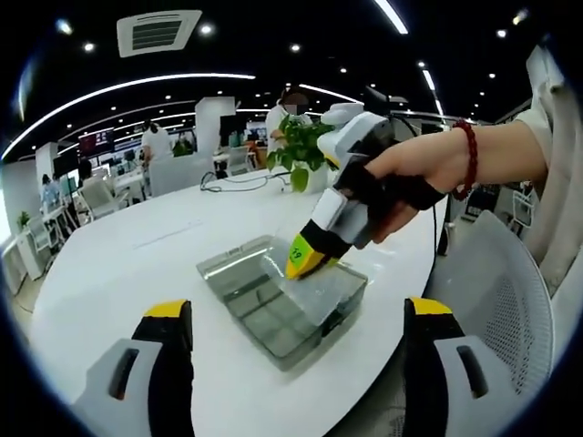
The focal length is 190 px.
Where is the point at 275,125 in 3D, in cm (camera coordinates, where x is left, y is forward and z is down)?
(19.0, 163.2, -85.8)

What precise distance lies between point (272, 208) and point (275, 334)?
45.3 cm

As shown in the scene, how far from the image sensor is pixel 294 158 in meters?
0.695

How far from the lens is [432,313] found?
0.243 feet

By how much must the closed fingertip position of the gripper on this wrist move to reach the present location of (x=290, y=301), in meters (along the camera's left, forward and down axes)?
(0.012, 0.149, 0.066)

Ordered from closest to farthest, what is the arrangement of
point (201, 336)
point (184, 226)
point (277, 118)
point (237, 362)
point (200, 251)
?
1. point (237, 362)
2. point (201, 336)
3. point (200, 251)
4. point (184, 226)
5. point (277, 118)

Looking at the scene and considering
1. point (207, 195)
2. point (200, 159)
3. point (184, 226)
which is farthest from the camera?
point (200, 159)

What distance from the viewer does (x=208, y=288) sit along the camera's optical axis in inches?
11.33

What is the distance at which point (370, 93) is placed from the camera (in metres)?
1.681

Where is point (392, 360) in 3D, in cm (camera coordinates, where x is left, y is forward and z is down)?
(-11.4, 16.0, 17.0)

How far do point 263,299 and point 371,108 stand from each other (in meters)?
2.128

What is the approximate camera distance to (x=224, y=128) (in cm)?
340.4

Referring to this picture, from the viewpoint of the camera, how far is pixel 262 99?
499.1 cm

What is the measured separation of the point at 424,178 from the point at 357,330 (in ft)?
0.644

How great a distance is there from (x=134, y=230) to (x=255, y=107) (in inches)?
228.31

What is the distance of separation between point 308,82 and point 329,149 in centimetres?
565.6

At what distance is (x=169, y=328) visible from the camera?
6.2 centimetres

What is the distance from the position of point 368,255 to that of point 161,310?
361mm

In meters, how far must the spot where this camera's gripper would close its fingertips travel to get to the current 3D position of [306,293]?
0.074

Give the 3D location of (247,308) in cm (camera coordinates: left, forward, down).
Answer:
(6.9, 24.5, 12.8)

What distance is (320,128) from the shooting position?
65.6 cm

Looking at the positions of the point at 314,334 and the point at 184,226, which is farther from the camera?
the point at 184,226

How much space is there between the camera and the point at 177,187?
1.017 meters

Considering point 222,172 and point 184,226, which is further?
point 222,172

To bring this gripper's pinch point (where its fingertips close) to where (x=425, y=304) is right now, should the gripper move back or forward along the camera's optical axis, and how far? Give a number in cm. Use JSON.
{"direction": "back", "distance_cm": 3.1}

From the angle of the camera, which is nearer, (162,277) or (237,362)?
(237,362)

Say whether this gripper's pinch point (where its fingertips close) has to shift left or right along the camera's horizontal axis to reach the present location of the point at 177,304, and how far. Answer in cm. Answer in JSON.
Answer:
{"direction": "left", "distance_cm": 7.1}
